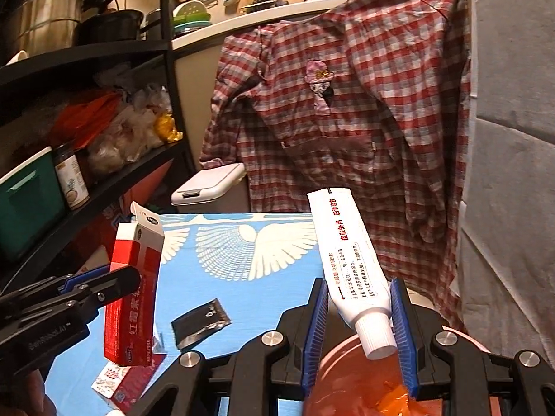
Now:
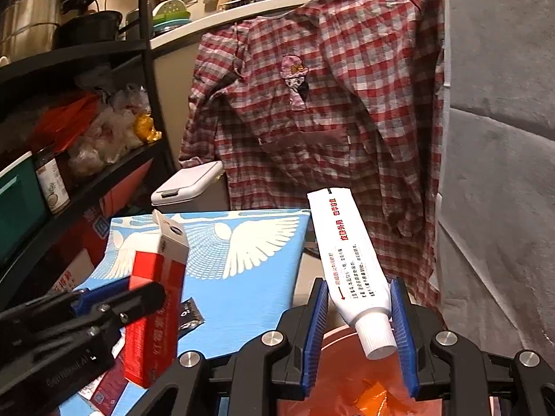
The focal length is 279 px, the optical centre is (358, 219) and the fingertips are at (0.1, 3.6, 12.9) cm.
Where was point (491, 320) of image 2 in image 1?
[513, 325]
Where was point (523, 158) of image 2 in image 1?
[550, 171]
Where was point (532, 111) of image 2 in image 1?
out of view
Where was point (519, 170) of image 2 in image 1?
[546, 181]
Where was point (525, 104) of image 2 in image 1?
[552, 119]
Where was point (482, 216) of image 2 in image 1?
[507, 225]
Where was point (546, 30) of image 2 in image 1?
out of view
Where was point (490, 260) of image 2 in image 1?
[515, 267]
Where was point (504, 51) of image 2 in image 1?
[532, 66]
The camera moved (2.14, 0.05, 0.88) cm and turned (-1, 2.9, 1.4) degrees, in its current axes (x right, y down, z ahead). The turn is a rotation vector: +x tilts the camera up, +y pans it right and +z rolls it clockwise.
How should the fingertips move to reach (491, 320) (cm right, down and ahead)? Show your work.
Same point in image 1: (513, 325)
Lens distortion: too large to triangulate
Depth by eye ≈ 29.0 cm
Right of the camera ≈ 15.9 cm
Down from the camera ≈ 12.1 cm
Offset = (right, down, depth) - fingertips = (15.9, 12.1, 29.0) - (0.1, 3.6, 12.9) = (15.8, 8.5, 16.1) cm
Between the fingers? no
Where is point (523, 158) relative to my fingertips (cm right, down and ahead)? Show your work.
Same point in image 1: (550, 171)
Lens distortion: too large to triangulate
Depth by eye ≈ 21.5 cm
Right of the camera ≈ 14.9 cm
Down from the camera ≈ -5.5 cm
Offset = (right, down, depth) - fingertips = (14.9, -5.5, 21.5) - (0.1, 3.6, 12.9) = (14.8, -9.1, 8.6) cm
Between the fingers? no
